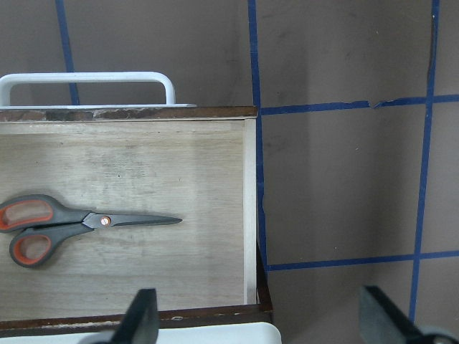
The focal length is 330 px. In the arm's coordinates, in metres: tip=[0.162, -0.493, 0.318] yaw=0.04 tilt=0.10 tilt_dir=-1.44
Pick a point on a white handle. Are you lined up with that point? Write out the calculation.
White handle: pixel (8, 80)
Where the gripper would land: (241, 194)
Offset right in the image ~ -0.216 m
Offset up in the image ~ 0.118 m
Image right, in the arm's axes = (cos(yaw), sin(yaw)) = (cos(0.04), sin(0.04)) = (0.999, 0.040)
Image up, in the arm's axes = (-sin(yaw), cos(yaw)) = (-0.040, 0.999)
Move = offset right * image right + offset up * image up = -0.216 * (0.999, 0.040) + 0.118 * (-0.040, 0.999) = (-0.221, 0.109) m
Goal = tip + move = (0.162, -0.493) + (-0.221, 0.109) = (-0.059, -0.384) m
Distance to move = sqrt((-0.221)**2 + 0.109**2) = 0.246 m
Lined up (within 0.02 m)? 0.246 >= 0.02, so no
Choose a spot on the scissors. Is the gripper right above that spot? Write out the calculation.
Scissors: pixel (48, 222)
Where the gripper would land: (241, 194)
Offset right in the image ~ -0.204 m
Offset up in the image ~ -0.027 m
Image right, in the arm's axes = (cos(yaw), sin(yaw)) = (cos(0.04), sin(0.04)) = (0.999, 0.040)
Image up, in the arm's axes = (-sin(yaw), cos(yaw)) = (-0.040, 0.999)
Move = offset right * image right + offset up * image up = -0.204 * (0.999, 0.040) + (-0.027) * (-0.040, 0.999) = (-0.203, -0.035) m
Goal = tip + move = (0.162, -0.493) + (-0.203, -0.035) = (-0.041, -0.528) m
Distance to move = sqrt((-0.203)**2 + (-0.035)**2) = 0.206 m
Lined up (within 0.02 m)? 0.206 >= 0.02, so no
